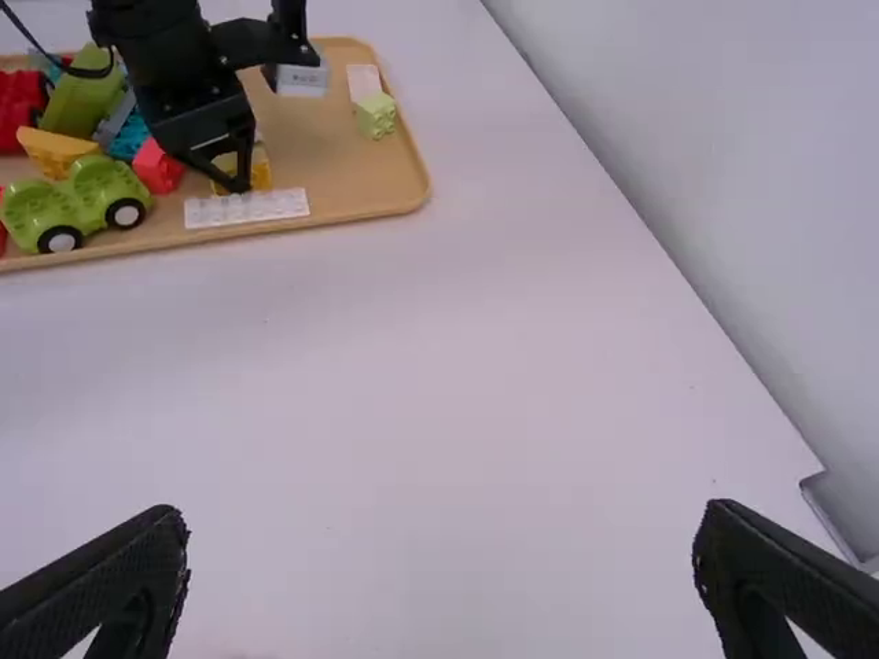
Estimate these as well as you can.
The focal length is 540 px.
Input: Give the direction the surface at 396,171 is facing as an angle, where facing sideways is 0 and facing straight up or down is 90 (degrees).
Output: approximately 90 degrees
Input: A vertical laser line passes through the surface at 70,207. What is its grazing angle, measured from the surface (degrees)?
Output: approximately 88 degrees
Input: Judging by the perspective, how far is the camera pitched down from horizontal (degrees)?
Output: approximately 56 degrees
